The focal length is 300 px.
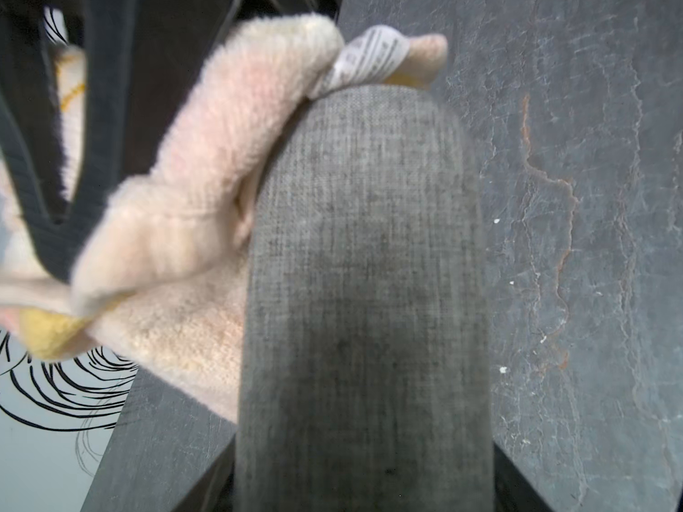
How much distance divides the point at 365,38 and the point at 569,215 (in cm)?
25.5

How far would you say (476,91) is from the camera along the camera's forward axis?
0.331 meters

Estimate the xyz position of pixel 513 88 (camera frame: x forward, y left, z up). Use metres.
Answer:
(0.306, -0.182, 0.165)

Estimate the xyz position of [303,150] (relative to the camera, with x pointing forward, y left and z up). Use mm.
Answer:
(74, 9, 24)

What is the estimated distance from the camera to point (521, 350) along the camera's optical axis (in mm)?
243

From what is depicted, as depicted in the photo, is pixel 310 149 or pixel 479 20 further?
pixel 479 20

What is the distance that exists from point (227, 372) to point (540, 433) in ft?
0.824

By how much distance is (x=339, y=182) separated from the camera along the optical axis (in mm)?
73

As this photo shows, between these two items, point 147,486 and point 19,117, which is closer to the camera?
point 19,117

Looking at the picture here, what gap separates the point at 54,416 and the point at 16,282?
2.307 ft

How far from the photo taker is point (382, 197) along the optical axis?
0.231 ft

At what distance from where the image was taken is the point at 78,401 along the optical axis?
1.957 feet

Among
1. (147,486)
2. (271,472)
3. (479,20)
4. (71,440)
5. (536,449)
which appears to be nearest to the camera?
(271,472)

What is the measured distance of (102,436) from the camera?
0.629 metres

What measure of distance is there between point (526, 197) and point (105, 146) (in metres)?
0.303

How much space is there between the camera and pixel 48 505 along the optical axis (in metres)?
0.594

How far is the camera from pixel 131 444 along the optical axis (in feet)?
1.832

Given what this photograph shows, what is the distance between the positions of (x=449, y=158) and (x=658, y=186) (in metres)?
0.262

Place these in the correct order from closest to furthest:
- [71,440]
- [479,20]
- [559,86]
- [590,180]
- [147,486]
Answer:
1. [590,180]
2. [559,86]
3. [479,20]
4. [147,486]
5. [71,440]

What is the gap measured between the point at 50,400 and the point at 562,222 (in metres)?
0.813

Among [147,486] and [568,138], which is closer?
[568,138]

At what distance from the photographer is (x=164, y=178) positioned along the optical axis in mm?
67

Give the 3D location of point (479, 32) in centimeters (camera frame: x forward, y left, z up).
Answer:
(35.0, -16.5, 24.9)
